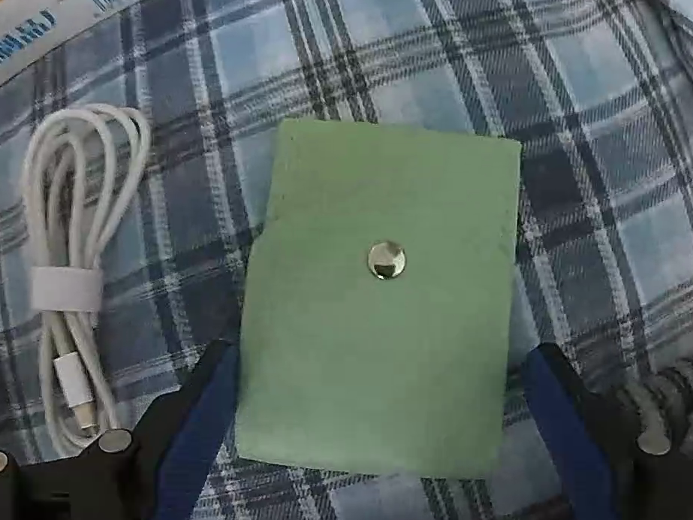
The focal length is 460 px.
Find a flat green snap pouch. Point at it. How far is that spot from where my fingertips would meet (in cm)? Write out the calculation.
Where the fingertips would meet: pixel (383, 354), depth: about 12.9 cm
Flat green snap pouch: pixel (382, 297), depth: about 11.8 cm
Forward = object depth - fingertip depth = 11.8 - 12.9 = -1.1 cm
Right of the fingertips: about 0.0 cm
Down from the fingertips: about -1.8 cm
Distance = sqrt(forward^2 + right^2 + down^2) = sqrt((-1.1)^2 + 0.0^2 + (-1.8)^2) = 2.1 cm
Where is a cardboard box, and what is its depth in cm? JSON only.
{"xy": [7, 26], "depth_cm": 11.1}
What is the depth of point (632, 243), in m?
0.12
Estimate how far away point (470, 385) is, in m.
0.11
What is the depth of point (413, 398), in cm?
11.4
